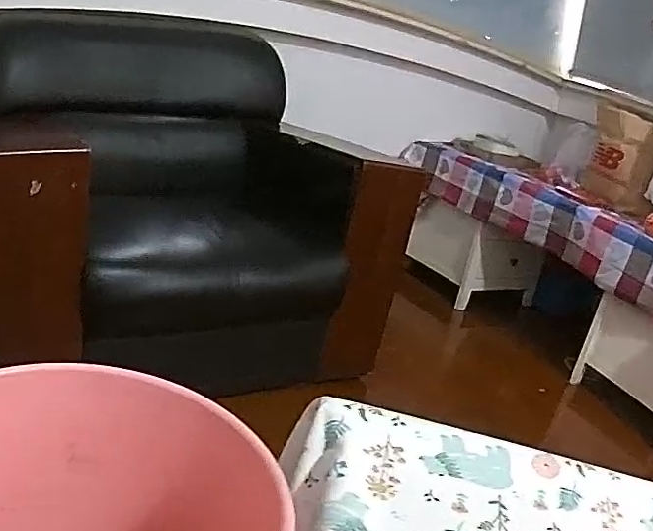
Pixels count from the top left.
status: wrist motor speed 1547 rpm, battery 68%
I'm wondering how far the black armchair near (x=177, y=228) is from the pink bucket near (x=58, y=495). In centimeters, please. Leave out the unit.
90
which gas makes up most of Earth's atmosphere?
Nitrogen
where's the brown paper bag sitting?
It's on the table with the checked cloth.
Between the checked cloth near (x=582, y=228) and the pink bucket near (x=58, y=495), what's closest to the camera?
pink bucket
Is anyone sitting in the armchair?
No, it's empty.
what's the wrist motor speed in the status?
1547 rpm
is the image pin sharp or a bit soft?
A bit soft
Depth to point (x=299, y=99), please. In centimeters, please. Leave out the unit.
196
